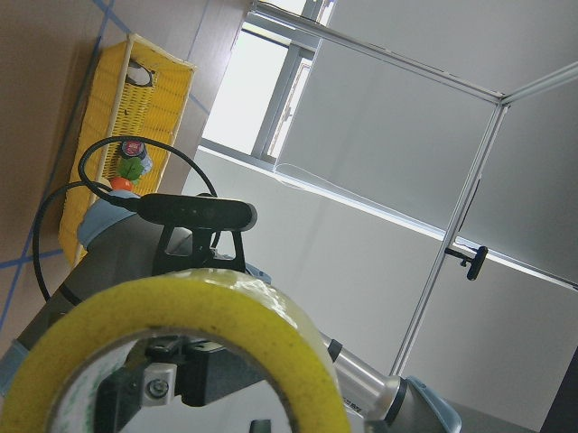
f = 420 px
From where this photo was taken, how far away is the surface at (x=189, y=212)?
29.8 centimetres
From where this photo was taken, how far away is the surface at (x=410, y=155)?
170.4 centimetres
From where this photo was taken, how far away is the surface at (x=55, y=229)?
70.5 centimetres
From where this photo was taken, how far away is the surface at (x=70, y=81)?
59.2 centimetres
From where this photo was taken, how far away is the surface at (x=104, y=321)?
13.9 centimetres
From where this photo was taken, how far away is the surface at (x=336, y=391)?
14.5 centimetres
